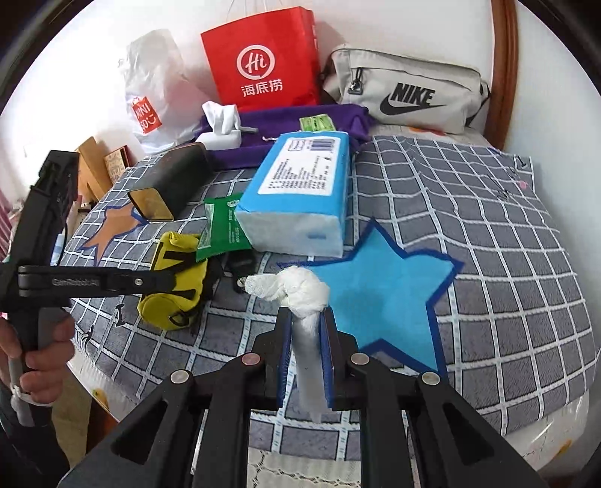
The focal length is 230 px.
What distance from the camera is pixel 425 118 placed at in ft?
1.21

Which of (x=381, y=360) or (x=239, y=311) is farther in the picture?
(x=239, y=311)

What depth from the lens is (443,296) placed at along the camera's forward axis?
165 millimetres

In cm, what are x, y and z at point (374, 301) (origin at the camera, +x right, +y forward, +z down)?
(5.5, 17.5, 3.6)

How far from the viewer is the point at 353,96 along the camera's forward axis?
15.14 inches

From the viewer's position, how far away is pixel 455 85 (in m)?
0.30

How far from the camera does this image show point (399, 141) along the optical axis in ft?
1.13

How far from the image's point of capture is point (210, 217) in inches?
10.11

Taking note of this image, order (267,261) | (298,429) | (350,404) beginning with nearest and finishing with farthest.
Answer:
(350,404), (298,429), (267,261)

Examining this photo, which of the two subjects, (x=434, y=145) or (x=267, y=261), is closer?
(x=267, y=261)

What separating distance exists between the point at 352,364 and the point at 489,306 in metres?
0.17

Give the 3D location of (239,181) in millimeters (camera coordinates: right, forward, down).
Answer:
(-95, 314, -107)

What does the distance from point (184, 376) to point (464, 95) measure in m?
0.58

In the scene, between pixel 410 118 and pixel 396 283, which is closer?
pixel 396 283

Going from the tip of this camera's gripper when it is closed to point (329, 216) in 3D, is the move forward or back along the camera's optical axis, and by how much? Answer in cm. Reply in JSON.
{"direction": "forward", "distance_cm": 4.4}

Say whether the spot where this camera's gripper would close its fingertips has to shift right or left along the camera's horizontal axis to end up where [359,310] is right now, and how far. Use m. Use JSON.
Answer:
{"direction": "right", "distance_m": 0.041}

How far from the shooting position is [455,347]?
141mm

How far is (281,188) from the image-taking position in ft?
0.64

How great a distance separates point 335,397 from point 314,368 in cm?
4.3

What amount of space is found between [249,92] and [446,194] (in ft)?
1.48

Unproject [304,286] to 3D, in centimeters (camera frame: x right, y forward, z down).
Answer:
(0.0, 11.8, 1.6)

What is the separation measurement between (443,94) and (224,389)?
54.3 cm

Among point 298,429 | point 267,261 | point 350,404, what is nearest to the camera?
point 350,404

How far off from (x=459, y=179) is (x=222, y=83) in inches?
20.55

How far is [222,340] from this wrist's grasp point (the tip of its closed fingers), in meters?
0.09

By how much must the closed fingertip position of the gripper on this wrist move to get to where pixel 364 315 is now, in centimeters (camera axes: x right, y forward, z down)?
(4.4, 4.0, 0.9)

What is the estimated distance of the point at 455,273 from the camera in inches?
6.90
